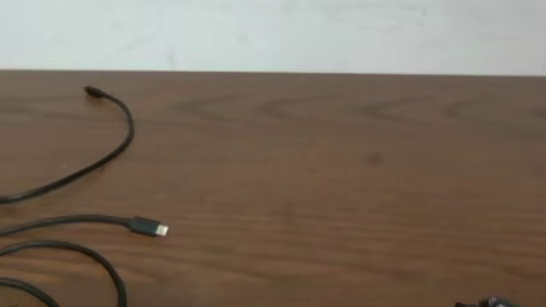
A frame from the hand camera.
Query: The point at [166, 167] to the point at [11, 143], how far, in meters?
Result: About 0.155 meters
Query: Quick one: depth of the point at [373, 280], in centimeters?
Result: About 32.9 centimeters
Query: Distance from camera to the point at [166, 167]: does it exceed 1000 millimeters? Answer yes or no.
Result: No
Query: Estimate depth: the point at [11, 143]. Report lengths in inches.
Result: About 17.3 inches
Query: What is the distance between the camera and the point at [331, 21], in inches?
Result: About 23.3 inches
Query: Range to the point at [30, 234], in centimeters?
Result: About 34.0 centimeters
